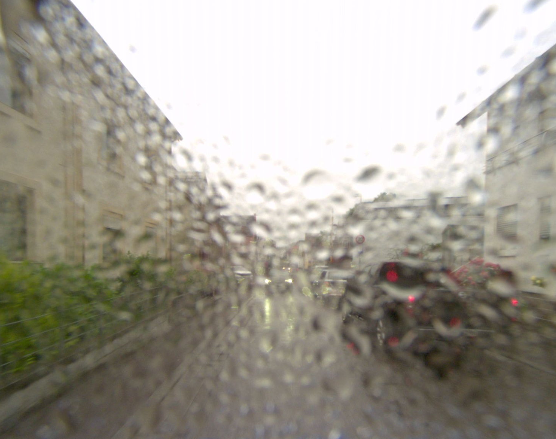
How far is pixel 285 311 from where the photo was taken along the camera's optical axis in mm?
12688

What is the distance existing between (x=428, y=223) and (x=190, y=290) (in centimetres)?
2126

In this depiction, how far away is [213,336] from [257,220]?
39154 mm

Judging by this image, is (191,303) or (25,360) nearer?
(25,360)

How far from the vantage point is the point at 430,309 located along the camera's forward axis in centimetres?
516

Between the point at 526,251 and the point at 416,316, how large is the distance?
6.42 meters

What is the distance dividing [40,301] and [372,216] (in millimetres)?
28197

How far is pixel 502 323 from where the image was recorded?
5.21 metres

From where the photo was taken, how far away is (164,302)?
8079mm

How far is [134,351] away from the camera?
5.46 metres

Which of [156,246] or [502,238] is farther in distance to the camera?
[156,246]

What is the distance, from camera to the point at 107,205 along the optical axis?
9.26 metres

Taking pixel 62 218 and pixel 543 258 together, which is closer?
pixel 62 218

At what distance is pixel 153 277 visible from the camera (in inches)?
317

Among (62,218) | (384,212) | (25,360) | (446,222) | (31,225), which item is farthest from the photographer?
(384,212)

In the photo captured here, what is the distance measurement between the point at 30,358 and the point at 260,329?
19.8 ft

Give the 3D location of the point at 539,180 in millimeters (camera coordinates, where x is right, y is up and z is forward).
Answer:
(6700, 919, 9416)

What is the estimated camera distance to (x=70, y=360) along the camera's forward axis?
159 inches

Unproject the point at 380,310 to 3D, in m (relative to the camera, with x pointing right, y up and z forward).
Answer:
(1.84, -1.68, 6.19)

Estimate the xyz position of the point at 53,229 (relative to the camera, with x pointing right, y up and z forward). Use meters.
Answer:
(-4.64, -0.24, 7.03)

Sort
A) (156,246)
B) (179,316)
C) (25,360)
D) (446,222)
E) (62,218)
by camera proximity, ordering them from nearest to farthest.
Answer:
(25,360) → (62,218) → (179,316) → (156,246) → (446,222)

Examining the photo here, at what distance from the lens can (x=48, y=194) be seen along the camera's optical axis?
6.95 m

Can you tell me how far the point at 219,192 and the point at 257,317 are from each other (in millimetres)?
14917
